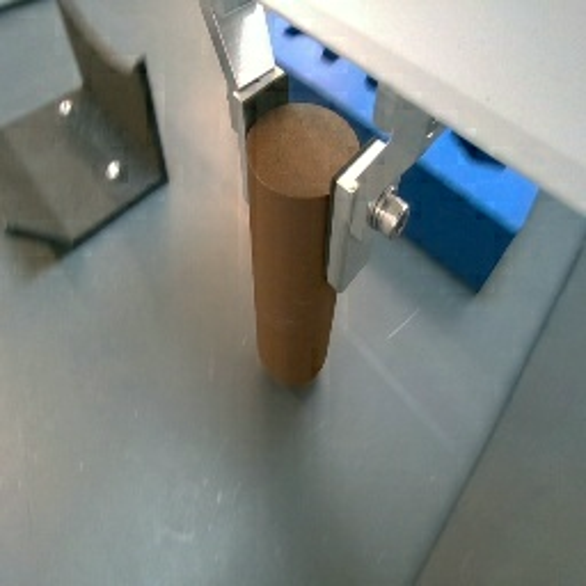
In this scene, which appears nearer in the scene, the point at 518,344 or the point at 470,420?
the point at 470,420

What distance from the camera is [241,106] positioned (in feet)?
0.415

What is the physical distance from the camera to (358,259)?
0.130 meters

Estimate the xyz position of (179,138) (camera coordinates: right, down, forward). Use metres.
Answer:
(-0.090, -0.098, 0.299)

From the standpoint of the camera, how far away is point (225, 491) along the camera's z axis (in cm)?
18.4

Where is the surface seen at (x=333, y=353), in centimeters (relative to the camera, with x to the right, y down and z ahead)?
(2.9, 2.8, 22.1)

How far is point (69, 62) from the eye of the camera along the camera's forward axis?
33.7cm

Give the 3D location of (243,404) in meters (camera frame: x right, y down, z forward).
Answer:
(-0.024, 0.048, 0.204)

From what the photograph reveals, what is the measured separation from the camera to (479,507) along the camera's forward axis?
172 mm

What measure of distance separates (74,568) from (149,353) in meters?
0.087

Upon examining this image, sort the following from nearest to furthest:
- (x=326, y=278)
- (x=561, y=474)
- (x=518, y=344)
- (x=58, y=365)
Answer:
(x=326, y=278) < (x=561, y=474) < (x=58, y=365) < (x=518, y=344)

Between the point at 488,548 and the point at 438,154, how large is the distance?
6.73 inches

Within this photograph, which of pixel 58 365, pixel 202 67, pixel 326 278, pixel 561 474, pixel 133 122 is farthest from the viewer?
pixel 202 67

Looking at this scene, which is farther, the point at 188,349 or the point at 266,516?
the point at 188,349

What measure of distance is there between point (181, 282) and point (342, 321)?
10.7 cm

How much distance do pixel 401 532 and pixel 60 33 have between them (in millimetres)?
444

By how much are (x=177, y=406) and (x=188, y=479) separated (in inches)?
1.24

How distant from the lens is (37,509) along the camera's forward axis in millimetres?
175

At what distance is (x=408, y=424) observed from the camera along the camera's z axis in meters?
0.205

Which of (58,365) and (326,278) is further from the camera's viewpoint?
(58,365)

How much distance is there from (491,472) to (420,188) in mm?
135

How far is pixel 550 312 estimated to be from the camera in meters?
0.245

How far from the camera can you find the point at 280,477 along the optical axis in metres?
0.189
